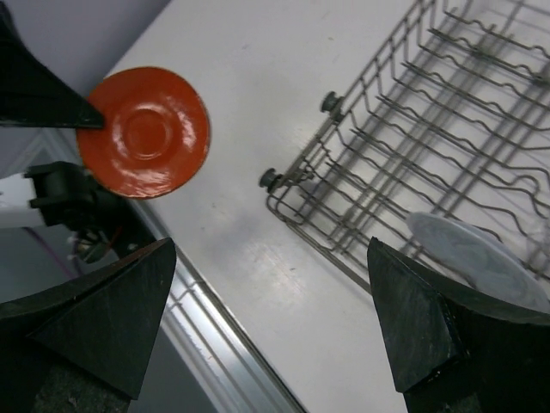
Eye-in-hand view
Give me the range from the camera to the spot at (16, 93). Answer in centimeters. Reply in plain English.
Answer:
The camera sees the spot at (16, 93) at a depth of 27.0 cm.
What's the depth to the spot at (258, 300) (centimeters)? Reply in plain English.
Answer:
The image puts the spot at (258, 300) at a depth of 48.4 cm.
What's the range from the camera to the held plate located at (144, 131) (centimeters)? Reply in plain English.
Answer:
The depth of the held plate located at (144, 131) is 31.0 cm.
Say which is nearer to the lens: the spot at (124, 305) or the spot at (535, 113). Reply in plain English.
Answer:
Comparing how far the spot at (124, 305) and the spot at (535, 113) are from the camera, the nearer is the spot at (124, 305).
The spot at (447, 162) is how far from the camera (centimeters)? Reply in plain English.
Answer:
The estimated depth of the spot at (447, 162) from the camera is 43.6 cm.
